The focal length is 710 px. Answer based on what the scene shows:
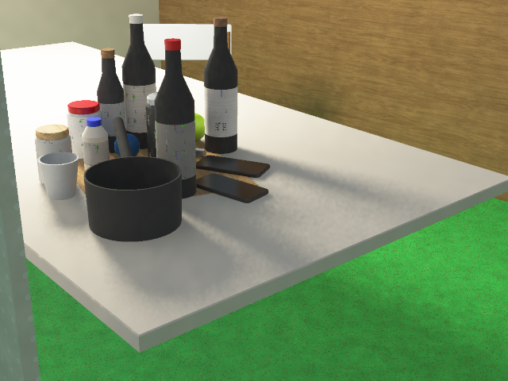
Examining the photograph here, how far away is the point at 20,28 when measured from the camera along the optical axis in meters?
4.109

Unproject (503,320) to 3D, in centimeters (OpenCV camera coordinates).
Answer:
(87.6, 45.5, 250.4)

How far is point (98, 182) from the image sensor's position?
1299 millimetres

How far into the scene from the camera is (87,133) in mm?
1489

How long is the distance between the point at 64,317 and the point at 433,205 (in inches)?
61.20

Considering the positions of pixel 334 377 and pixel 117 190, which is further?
pixel 334 377

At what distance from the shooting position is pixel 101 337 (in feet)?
7.796

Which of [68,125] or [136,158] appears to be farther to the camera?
[68,125]

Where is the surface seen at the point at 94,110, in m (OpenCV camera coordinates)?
(-0.348, -0.173, 1.551)

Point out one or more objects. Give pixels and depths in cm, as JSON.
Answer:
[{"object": "bottle", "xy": [176, 118], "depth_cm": 132.5}]

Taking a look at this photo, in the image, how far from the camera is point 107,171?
51.67 inches

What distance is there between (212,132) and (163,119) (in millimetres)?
301

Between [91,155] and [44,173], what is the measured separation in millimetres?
159

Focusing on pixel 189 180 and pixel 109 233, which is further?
pixel 189 180

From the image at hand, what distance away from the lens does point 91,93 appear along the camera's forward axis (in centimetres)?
213.8

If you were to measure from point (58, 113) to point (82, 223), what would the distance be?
0.736 metres

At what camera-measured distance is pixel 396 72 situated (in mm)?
3721

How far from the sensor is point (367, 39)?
12.421 ft
